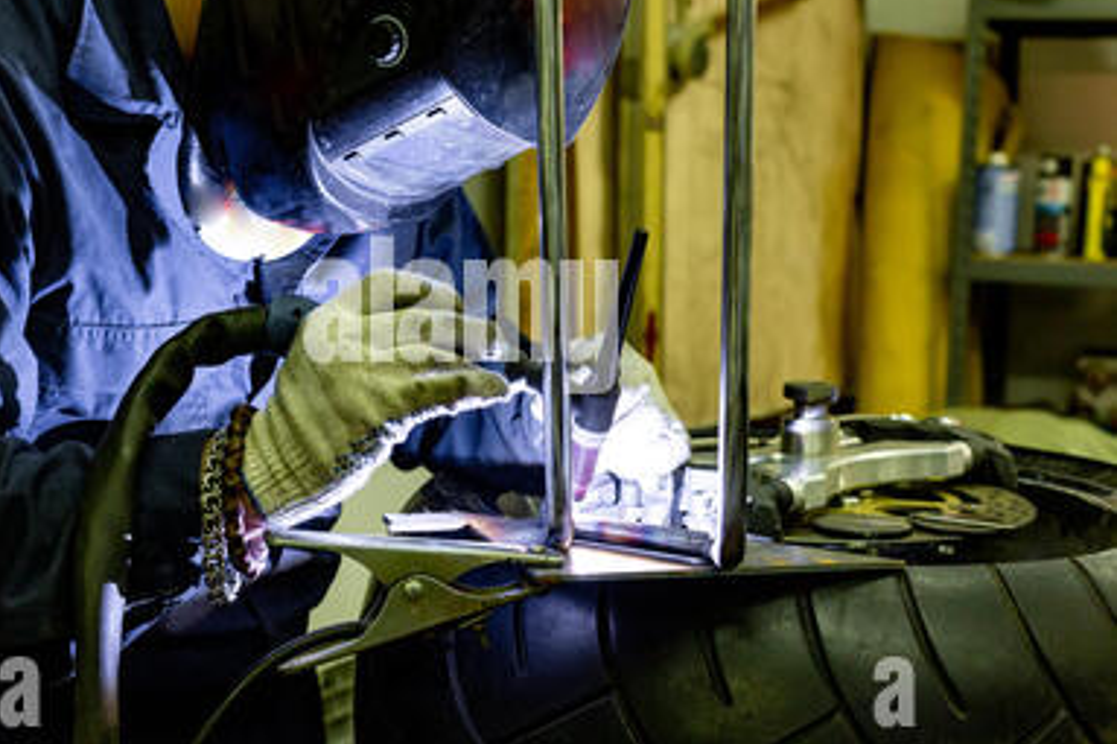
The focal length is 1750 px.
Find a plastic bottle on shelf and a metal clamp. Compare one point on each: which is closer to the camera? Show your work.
Plastic bottle on shelf: pixel (1054, 205), depth ≈ 305.4 cm
Metal clamp: pixel (415, 584), depth ≈ 109.2 cm
Comparison: 109.2 < 305.4
Closer to the camera: metal clamp
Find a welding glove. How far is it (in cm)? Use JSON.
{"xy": [366, 389], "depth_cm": 121.3}
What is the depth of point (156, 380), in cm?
113.1
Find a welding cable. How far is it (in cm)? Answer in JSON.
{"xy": [121, 500], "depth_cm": 111.8}
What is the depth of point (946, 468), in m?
1.400
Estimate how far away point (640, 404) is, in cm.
150.6
